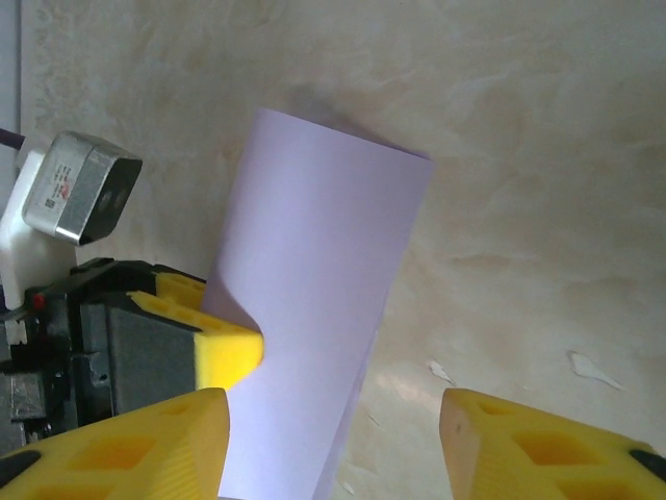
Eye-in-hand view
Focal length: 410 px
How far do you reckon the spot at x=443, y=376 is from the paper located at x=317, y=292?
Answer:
0.066 m
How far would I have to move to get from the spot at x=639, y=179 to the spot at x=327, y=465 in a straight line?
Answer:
0.178 m
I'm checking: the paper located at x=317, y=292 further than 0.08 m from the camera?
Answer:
yes
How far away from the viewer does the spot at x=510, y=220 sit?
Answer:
0.143 m
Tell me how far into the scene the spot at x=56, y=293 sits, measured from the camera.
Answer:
0.161 m
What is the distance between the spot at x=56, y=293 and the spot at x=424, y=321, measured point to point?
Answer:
0.147 m
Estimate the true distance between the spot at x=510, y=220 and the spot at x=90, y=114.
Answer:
0.396 m
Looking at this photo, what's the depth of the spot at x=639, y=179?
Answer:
0.119 m
